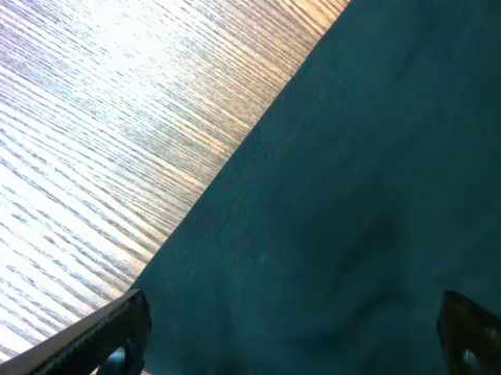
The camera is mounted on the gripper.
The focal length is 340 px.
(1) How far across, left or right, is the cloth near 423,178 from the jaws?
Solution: 67 mm right
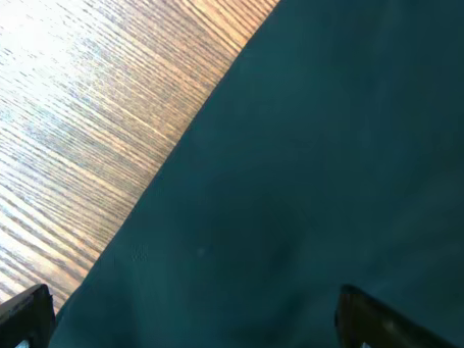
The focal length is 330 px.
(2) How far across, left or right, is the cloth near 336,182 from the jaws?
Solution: 76 mm right
